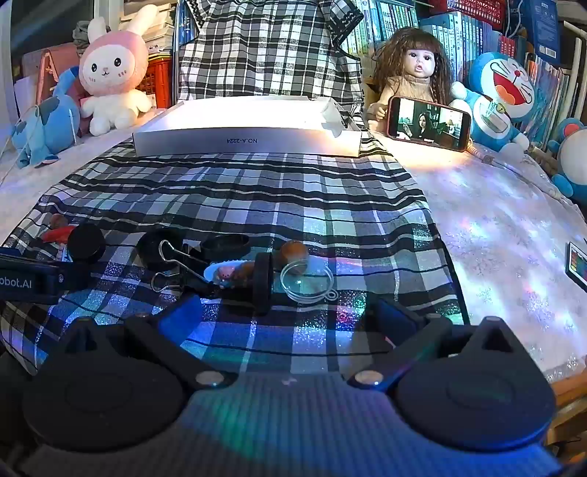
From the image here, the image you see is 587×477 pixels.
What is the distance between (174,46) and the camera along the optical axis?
0.49 m

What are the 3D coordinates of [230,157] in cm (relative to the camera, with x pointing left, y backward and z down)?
(7.1, -31.6, -9.1)

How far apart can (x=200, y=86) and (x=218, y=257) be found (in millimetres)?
484

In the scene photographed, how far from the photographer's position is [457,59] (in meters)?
0.46

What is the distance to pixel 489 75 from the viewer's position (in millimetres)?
379

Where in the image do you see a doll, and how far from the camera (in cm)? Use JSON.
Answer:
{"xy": [415, 70], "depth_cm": 41.1}

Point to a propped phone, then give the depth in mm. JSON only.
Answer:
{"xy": [427, 123], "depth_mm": 413}

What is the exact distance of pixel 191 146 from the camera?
320 millimetres

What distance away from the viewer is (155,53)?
46.9 centimetres

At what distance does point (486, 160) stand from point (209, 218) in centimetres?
46.4

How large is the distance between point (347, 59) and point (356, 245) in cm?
43.5

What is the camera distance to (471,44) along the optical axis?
43.8 cm

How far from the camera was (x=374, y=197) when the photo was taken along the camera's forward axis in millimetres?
254

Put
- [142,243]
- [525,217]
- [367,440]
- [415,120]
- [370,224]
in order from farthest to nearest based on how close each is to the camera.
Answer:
[415,120] > [525,217] > [370,224] > [142,243] > [367,440]

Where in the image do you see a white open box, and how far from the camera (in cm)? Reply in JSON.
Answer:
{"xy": [246, 136], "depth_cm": 31.6}

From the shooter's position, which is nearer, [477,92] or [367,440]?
[367,440]

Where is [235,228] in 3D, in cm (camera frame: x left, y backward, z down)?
(4.1, -20.7, -0.3)

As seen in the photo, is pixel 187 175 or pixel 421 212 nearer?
pixel 421 212

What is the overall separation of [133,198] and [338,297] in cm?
21.6

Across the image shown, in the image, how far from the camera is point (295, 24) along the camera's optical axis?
45.0 cm

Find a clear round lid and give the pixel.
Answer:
(306,284)
